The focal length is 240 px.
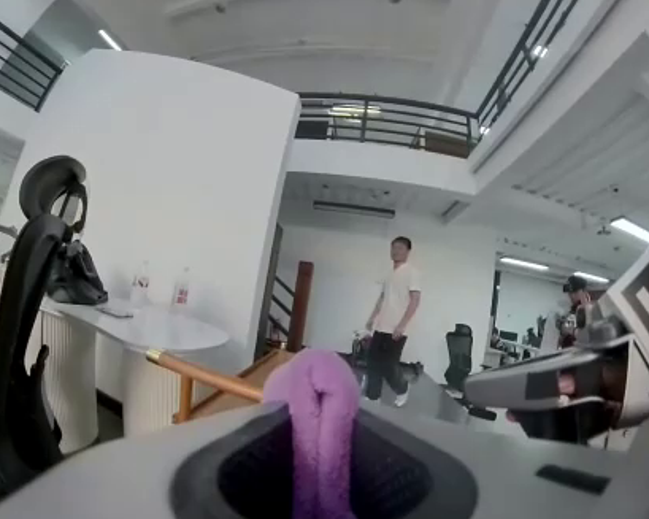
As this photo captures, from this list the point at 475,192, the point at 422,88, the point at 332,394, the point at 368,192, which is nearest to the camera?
the point at 332,394

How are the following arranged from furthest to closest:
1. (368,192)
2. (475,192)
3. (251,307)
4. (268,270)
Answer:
(368,192)
(475,192)
(268,270)
(251,307)

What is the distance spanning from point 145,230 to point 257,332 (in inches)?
32.98

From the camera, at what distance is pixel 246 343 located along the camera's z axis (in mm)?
991

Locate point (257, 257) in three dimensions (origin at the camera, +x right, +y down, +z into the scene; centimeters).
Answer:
(-29.9, -1.0, 104.9)

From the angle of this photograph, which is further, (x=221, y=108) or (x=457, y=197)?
(x=457, y=197)

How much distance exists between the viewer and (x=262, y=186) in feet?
3.650

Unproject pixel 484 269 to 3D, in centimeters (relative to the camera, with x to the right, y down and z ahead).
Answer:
(248.2, 10.3, 333.7)

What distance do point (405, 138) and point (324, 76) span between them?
3.037 meters

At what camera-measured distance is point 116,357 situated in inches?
38.99

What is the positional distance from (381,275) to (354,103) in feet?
7.832

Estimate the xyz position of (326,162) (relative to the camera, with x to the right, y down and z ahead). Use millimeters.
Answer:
(22, -1069, 2568)

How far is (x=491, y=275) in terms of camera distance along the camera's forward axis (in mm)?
3315

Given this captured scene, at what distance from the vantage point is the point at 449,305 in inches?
129.81

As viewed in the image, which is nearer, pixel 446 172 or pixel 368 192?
pixel 446 172

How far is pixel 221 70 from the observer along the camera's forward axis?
128.0cm

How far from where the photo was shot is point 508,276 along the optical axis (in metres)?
4.680

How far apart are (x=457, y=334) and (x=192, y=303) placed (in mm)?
2954

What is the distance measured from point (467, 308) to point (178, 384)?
375.9 centimetres

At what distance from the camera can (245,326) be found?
39.12 inches

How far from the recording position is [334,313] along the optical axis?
343.5 cm

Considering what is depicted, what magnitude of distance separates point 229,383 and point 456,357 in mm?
3070
